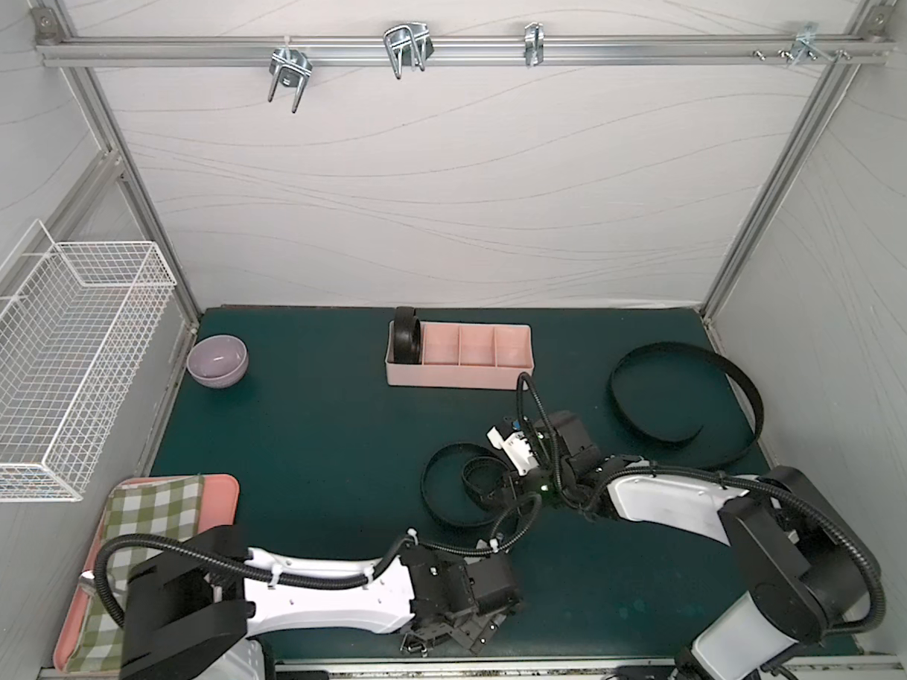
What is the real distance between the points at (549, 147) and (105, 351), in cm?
77.9
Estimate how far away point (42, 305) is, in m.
0.747
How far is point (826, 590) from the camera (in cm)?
46.1
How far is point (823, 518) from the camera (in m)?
0.450
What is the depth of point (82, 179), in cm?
87.7
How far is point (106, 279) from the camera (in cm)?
81.6
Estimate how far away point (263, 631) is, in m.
0.438
